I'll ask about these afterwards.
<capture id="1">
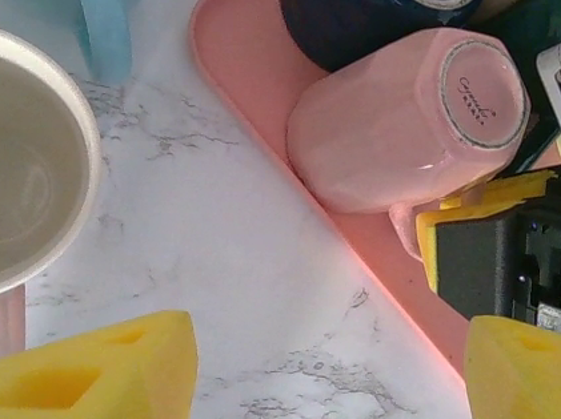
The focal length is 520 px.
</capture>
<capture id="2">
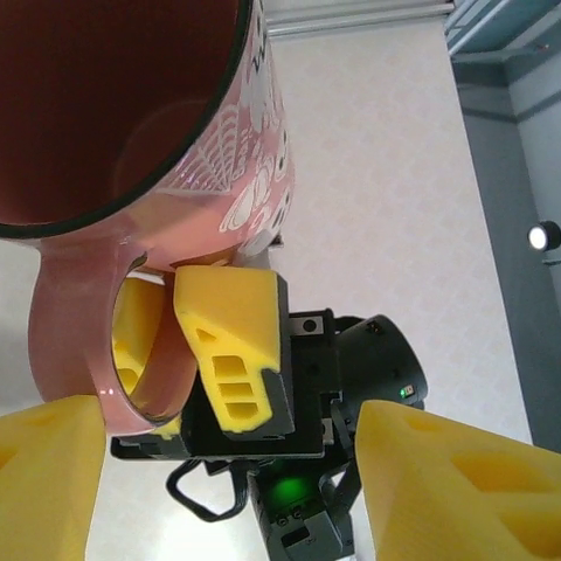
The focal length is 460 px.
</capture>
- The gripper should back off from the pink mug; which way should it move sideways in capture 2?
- Right.
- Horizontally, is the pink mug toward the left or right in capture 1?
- Right.
